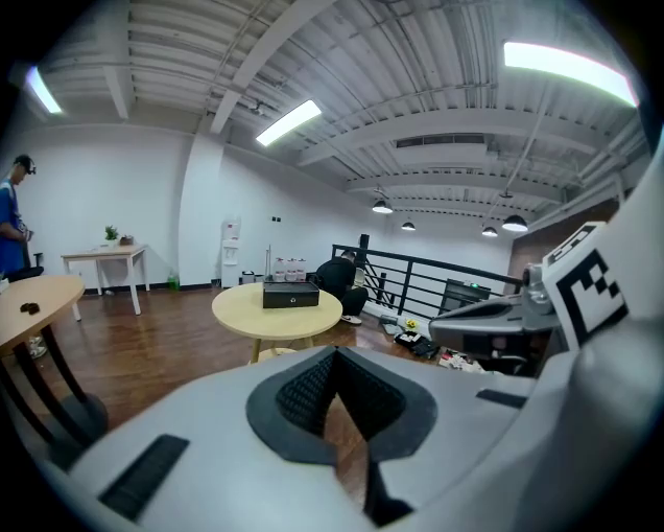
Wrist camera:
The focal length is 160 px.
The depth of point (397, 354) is 1.40 metres.
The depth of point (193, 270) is 2.14 metres.
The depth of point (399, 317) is 2.06 metres.
